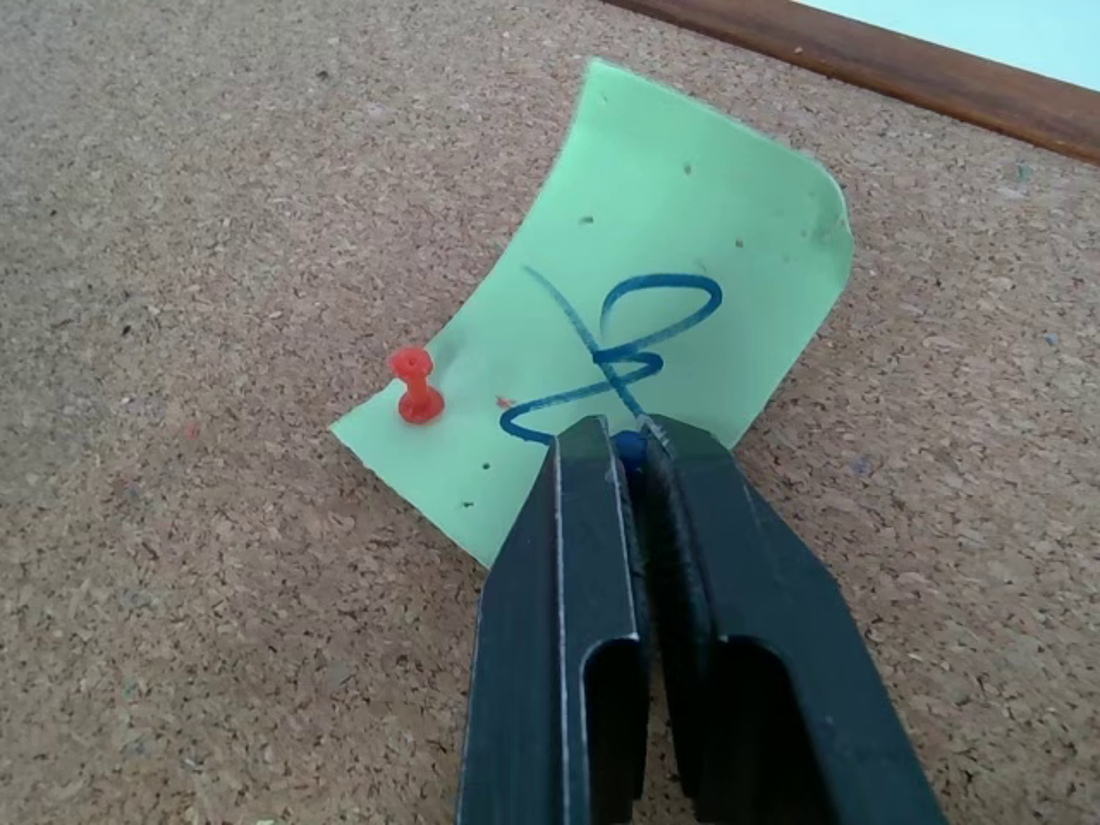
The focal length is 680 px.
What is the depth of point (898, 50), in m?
0.148
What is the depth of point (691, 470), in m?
0.083
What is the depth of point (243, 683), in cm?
9.2
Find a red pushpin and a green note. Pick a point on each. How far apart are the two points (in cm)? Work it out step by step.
Red pushpin: pixel (421, 403), depth ≈ 10.9 cm
Green note: pixel (678, 256), depth ≈ 12.5 cm
Offset in the image plane ≈ 5.2 cm
Depth offset = 12.5 − 10.9 = 1.6 cm
Total distance = √(offset in the image plane² + depth offset²) = √(5.2² + 1.6²) = 5.4 cm
